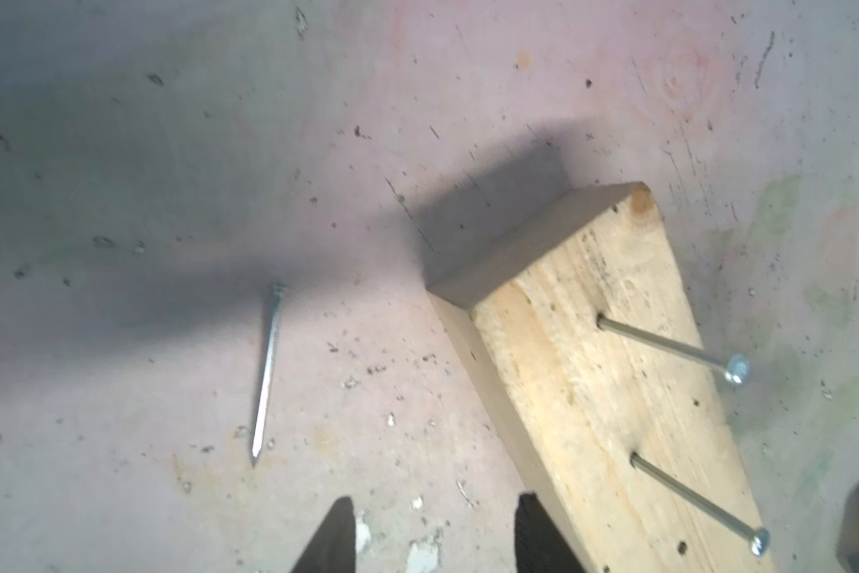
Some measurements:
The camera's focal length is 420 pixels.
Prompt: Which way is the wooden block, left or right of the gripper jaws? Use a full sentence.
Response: To reach the wooden block, the hand has to go right.

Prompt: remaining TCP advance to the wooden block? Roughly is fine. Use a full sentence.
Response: Along the gripper's pointing direction, the wooden block lies ahead of the fingertips by 48 millimetres.

